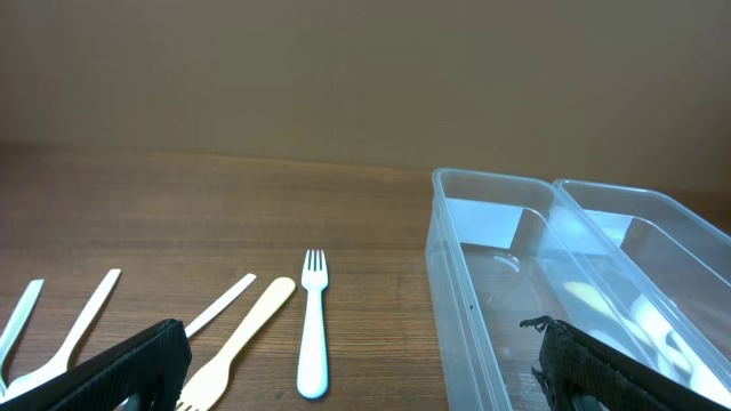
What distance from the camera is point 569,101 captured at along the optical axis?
58.7 centimetres

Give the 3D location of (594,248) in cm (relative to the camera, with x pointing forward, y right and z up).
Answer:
(32.2, 19.9, -3.7)

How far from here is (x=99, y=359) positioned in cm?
7.1

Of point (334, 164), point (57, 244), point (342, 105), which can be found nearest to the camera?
point (57, 244)

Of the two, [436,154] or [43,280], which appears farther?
[436,154]

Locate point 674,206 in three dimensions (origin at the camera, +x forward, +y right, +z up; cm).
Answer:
(38.6, 32.4, 0.0)

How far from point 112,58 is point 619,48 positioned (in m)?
0.74

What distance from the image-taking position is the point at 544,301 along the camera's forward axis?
37.7 cm

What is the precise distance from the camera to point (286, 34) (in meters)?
0.51

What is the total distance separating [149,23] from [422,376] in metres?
0.55

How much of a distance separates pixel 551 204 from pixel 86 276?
46.1 cm

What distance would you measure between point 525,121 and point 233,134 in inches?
18.49

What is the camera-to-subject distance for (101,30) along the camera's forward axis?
496 millimetres

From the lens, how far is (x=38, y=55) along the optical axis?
507mm

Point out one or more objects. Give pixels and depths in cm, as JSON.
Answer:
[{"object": "plain tan wall", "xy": [366, 69], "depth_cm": 54.4}]

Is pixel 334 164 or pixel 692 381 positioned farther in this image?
pixel 334 164

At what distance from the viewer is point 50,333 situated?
0.919 feet

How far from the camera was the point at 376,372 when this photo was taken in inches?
11.21
